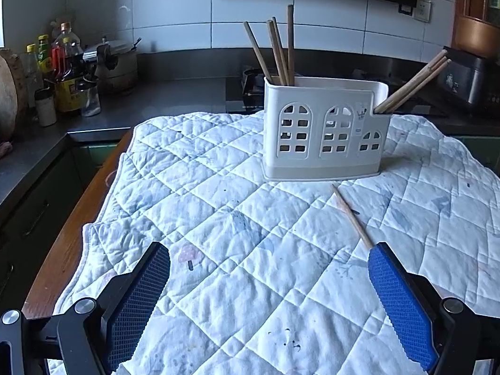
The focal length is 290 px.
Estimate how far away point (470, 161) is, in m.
0.520
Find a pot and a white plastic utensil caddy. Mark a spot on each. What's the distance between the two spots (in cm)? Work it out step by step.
Pot: pixel (476, 36), depth: about 80.2 cm
White plastic utensil caddy: pixel (322, 127), depth: about 39.6 cm
Offset in the image plane: about 83.1 cm
Depth offset = 80.2 - 39.6 = 40.6 cm
Total distance = sqrt(offset in the image plane^2 + depth offset^2) = sqrt(83.1^2 + 40.6^2) = 92.5 cm
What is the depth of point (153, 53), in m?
1.039
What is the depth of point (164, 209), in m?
0.362
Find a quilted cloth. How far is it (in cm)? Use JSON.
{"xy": [269, 362], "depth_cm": 19.6}
